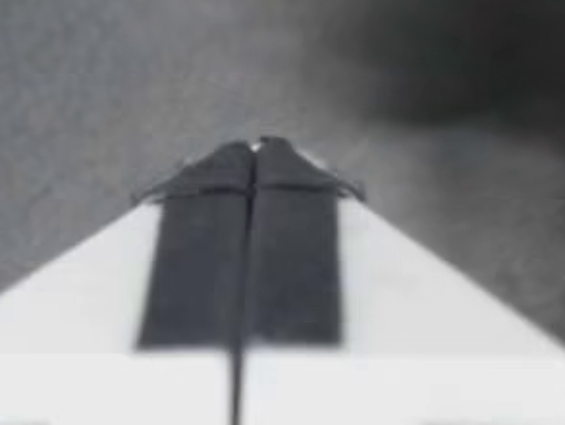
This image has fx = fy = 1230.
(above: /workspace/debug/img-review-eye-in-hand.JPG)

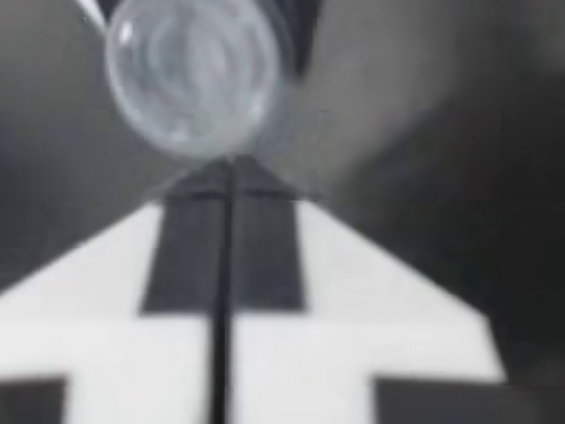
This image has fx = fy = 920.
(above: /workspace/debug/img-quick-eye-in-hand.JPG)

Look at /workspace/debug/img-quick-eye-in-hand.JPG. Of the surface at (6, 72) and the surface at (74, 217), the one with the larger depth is the surface at (6, 72).
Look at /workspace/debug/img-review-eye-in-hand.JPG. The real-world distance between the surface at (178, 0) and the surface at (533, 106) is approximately 0.116 m.
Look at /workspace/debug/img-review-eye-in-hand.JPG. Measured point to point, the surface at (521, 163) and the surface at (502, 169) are 0.005 m apart.
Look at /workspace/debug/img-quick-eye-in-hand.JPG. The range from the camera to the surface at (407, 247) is 0.327 m.
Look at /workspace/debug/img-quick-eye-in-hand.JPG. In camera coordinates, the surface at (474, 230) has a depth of 0.317 m.
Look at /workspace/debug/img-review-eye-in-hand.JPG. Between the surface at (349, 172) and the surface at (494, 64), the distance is 0.051 m.
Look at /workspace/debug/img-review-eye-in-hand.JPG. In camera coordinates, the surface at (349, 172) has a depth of 0.334 m.
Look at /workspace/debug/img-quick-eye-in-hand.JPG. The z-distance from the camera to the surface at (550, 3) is 0.341 m.
